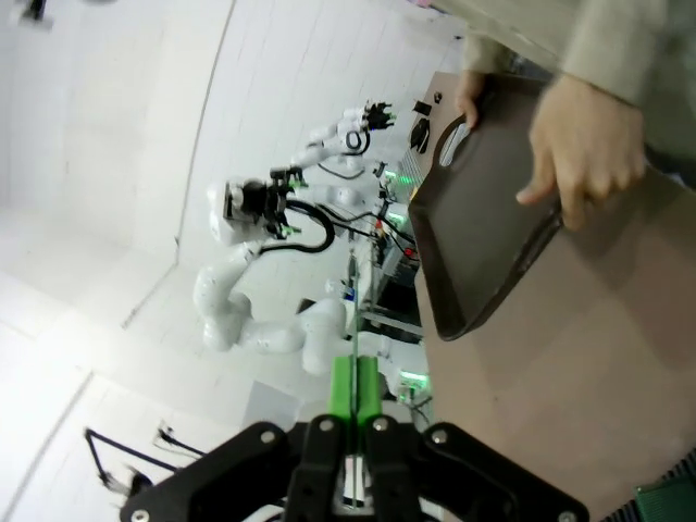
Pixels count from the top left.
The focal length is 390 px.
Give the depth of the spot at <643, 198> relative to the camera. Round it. about 0.4 metres
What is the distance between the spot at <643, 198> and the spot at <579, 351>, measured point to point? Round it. about 0.2 metres
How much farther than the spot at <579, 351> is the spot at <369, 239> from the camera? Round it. about 2.3 metres
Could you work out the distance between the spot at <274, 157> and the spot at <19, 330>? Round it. about 2.9 metres
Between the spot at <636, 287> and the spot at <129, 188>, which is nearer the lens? the spot at <636, 287>
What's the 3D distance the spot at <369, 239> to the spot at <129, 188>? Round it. about 2.7 metres
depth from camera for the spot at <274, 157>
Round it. about 3.4 metres
